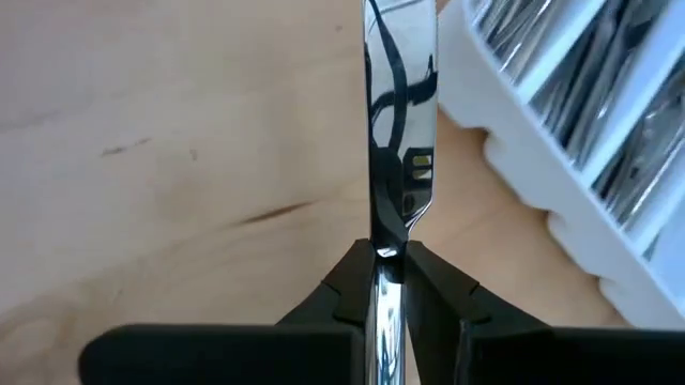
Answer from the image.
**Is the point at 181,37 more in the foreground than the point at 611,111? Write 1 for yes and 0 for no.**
1

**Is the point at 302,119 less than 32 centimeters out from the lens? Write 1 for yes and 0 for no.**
1

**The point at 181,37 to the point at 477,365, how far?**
roughly 13 centimeters

